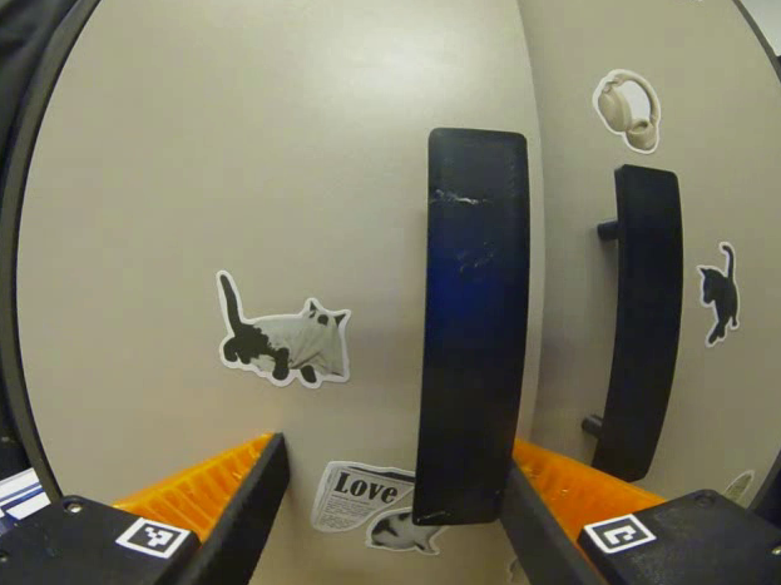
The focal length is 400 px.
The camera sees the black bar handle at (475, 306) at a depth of 10.5 cm.
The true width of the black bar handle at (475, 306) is 2.9 cm.
